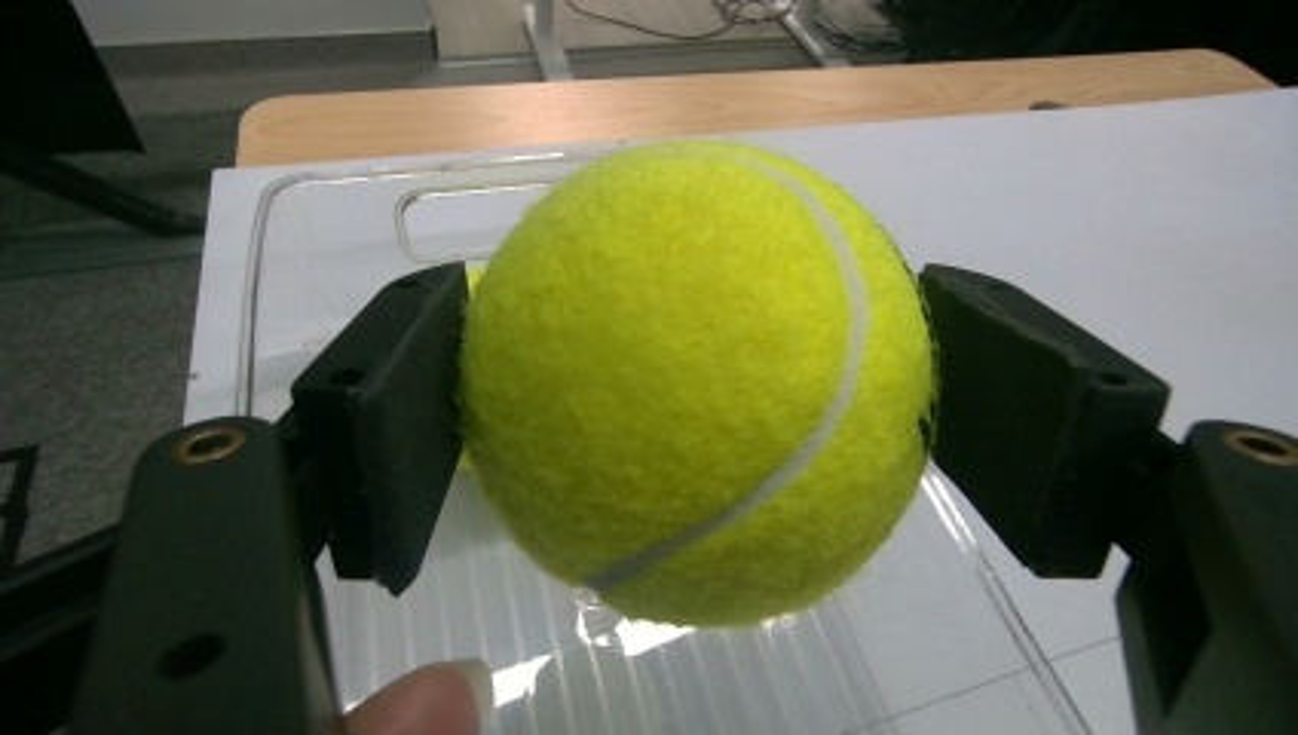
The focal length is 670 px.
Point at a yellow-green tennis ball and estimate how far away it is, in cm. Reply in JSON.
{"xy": [696, 359], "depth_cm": 7.9}
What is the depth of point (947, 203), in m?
0.37
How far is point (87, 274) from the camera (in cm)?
109.3
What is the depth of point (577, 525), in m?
0.09
